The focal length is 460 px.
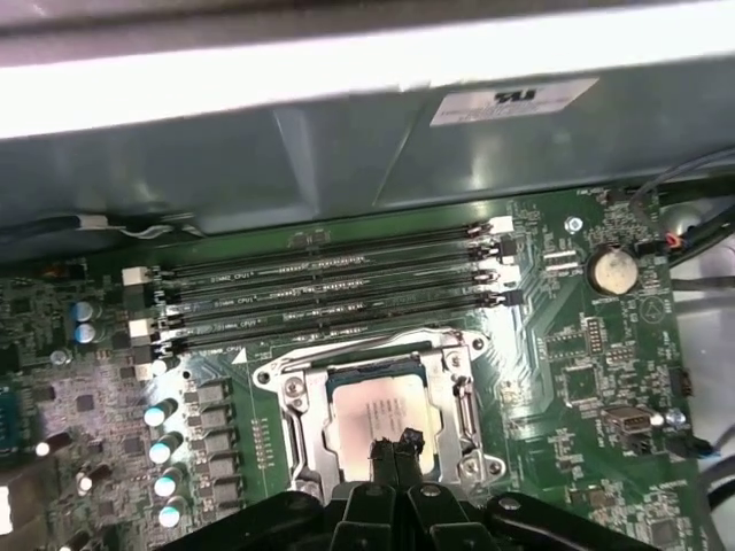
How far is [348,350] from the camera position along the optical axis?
197mm

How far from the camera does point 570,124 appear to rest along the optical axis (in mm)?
115

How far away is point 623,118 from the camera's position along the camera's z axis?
11.6cm

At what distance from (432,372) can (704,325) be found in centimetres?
14.9

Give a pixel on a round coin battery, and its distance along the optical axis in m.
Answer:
(611, 270), 0.204 m

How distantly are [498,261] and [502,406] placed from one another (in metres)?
0.067

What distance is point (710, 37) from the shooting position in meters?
0.054

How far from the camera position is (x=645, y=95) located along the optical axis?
0.331 ft

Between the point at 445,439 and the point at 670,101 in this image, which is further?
the point at 445,439

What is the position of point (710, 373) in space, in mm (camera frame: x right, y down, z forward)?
(175, 47, 229)

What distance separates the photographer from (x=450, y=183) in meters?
0.168

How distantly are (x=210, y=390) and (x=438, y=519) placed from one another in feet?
0.404

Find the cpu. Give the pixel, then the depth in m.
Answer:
(368,416), 0.193 m

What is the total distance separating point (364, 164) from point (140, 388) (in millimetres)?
141

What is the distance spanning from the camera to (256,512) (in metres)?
0.097

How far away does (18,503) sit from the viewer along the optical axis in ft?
0.548

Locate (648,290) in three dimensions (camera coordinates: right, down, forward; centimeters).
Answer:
(13.3, 0.4, 21.2)

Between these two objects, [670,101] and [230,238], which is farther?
[230,238]

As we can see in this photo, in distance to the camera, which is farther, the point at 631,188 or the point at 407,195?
the point at 631,188
